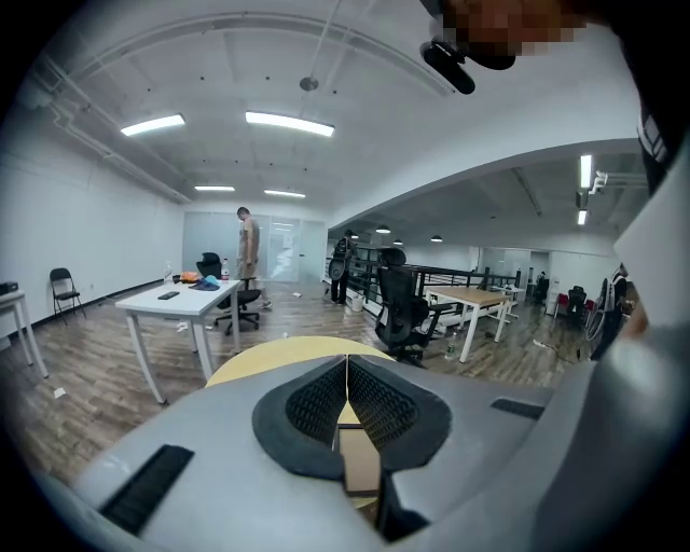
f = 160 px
Where along the depth axis is the point at (x=329, y=220), counting from the camera? Report lengths in meters.
Answer: 6.28
Where along the depth axis is the point at (x=279, y=364), counting from the camera? Report lengths in meters.
Answer: 0.48
Where along the depth axis is the point at (x=325, y=202), counting from the camera? Report lengths in meters.
Answer: 6.11
